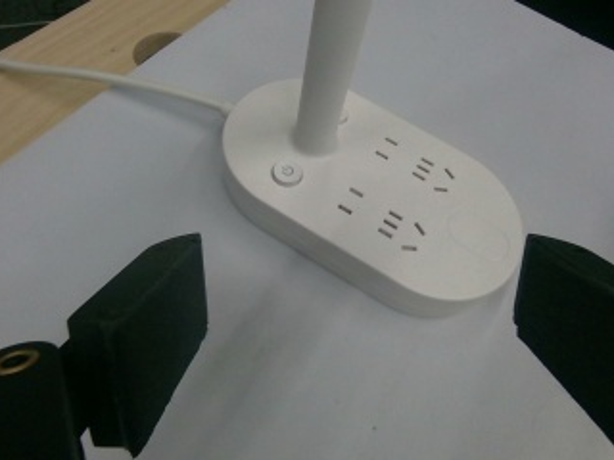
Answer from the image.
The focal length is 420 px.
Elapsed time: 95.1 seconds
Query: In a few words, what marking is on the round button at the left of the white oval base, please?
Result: A power symbol
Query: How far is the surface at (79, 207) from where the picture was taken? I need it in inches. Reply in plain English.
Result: The depth is 9.2 inches.
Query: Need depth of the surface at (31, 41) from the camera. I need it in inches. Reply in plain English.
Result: Roughly 12.5 inches.
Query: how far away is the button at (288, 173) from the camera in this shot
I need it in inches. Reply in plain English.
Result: Around 8.7 inches.
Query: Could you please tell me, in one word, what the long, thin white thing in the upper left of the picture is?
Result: Cable
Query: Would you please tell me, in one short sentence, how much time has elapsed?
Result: The elapsed time is 95.1 seconds.
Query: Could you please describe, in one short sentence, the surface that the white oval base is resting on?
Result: It is resting on a plain, pale white or grey surface.
